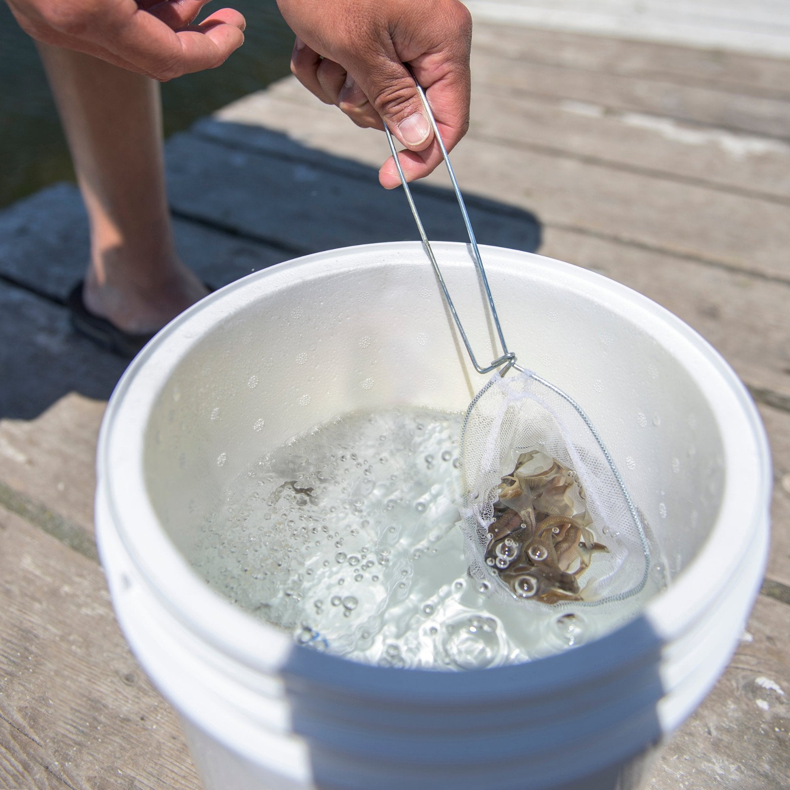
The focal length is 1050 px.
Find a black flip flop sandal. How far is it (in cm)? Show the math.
Location: (103, 327)
Opposite edges: (65, 303), (141, 347)
Size in pixels = sqrt((141 - 65)^2 + (347 - 303)^2) = 88 px
Actual size ≈ 6.9 cm
Depth = focal length * actual size / size in pixels = 1050 * 6.9 / 88 = 82.3 cm
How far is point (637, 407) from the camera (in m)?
0.58
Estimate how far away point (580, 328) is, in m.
0.59
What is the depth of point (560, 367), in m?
0.62
